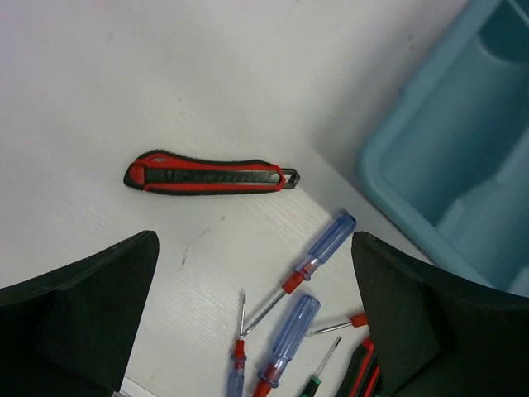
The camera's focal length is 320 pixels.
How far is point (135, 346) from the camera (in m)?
0.298
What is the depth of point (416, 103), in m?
0.261
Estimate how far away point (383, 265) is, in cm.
11.0
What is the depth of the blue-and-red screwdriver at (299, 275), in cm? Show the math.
Real size ≈ 15.6 cm
Edges: (251, 331), (351, 216)
Size in pixels = √((351 - 251)² + (331 - 216)²) = 152 px
Depth = focal length × real size / size in pixels = 320 × 15.6 / 152 = 32.8 cm
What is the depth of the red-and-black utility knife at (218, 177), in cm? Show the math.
Real size ≈ 15.5 cm
Edges: (128, 168), (295, 185)
Size in pixels = √((295 - 128)² + (185 - 168)²) = 168 px
Depth = focal length × real size / size in pixels = 320 × 15.5 / 168 = 29.5 cm
